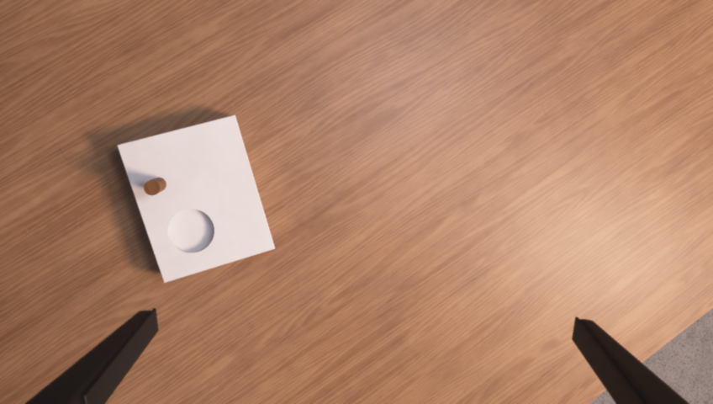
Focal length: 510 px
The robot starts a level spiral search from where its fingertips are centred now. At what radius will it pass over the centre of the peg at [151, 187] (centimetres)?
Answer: 9.5 centimetres
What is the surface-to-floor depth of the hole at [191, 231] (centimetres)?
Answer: 0.8 centimetres
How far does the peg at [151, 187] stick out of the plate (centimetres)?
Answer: 3.4 centimetres
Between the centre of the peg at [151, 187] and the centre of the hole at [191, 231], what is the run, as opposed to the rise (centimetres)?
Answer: 4.7 centimetres
